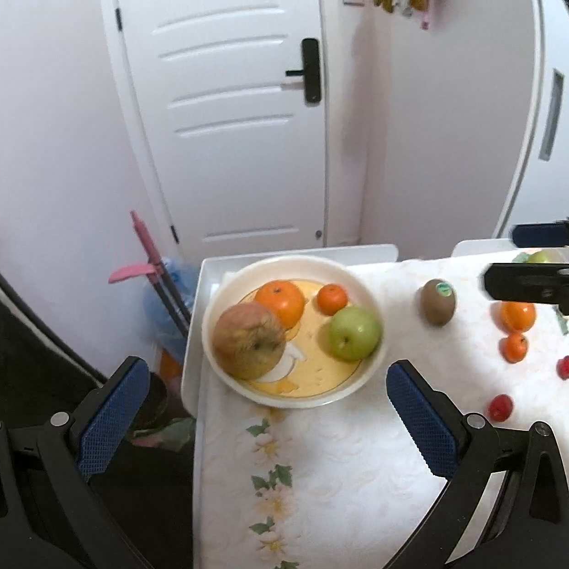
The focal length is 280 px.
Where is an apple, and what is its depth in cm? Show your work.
Pixel: (355, 330)
Endpoints: (355, 306), (355, 360)
Size in the image = 360 - 306 = 54 px
True size ≈ 5.3 cm
Distance from the camera = focal length × true size / size in the image = 280 × 5.3 / 54 = 27.5 cm
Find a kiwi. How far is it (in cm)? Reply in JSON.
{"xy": [436, 293], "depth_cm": 29.2}
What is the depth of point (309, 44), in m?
0.738
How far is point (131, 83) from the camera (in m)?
0.787
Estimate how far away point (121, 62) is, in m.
0.708
